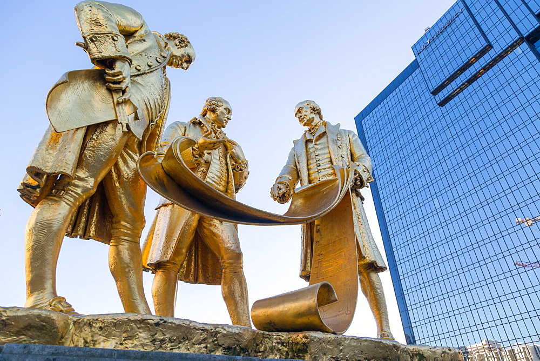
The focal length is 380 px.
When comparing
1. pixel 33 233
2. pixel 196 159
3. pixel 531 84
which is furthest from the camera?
pixel 531 84

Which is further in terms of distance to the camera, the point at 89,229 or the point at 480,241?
the point at 480,241

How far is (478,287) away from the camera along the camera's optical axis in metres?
40.8

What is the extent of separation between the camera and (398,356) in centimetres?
265

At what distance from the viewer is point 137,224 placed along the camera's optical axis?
3.24 metres

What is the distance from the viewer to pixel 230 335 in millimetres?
2193

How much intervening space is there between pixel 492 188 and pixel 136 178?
46.5 metres

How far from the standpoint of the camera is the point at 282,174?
5160 millimetres

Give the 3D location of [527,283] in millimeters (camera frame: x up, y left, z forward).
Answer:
(-10040, -25167, 36812)

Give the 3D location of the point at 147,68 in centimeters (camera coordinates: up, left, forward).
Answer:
(104, 114, 353)

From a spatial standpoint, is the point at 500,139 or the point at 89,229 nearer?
the point at 89,229

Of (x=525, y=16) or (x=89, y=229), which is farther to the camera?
(x=525, y=16)

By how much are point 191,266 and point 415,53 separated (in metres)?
62.9

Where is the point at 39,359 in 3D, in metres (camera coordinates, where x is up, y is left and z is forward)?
(-0.68, 0.88, 1.44)

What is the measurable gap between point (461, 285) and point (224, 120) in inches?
1787

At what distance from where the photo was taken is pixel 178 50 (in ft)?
13.8

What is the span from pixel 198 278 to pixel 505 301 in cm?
4338

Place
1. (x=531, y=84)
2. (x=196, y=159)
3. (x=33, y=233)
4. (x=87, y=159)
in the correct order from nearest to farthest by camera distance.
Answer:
1. (x=33, y=233)
2. (x=87, y=159)
3. (x=196, y=159)
4. (x=531, y=84)

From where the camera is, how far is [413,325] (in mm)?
46594

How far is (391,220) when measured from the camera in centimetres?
5244

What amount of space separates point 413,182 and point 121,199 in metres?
52.2

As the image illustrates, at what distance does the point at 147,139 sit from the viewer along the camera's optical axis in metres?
3.64

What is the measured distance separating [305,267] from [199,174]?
5.70ft
